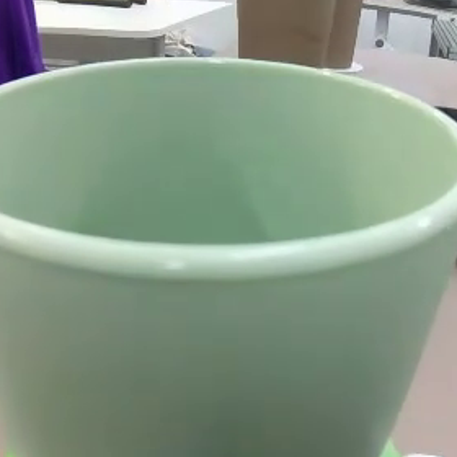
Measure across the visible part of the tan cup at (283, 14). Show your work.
Real size ≈ 7.8 cm
Endpoints: (237, 9), (331, 21)
Apparent size = √((331 − 237)² + (21 − 9)²) = 95 px
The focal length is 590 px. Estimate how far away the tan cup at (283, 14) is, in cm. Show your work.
Distance = focal length × real size ÷ apparent size = 590 × 7.8 ÷ 95 = 48.4 cm
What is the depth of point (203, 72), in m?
0.113
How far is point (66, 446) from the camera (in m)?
0.073
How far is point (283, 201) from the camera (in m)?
0.119
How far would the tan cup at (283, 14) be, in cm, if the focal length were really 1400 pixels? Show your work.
Distance = focal length × real size ÷ apparent size = 1400 × 7.8 ÷ 95 = 114.9 cm
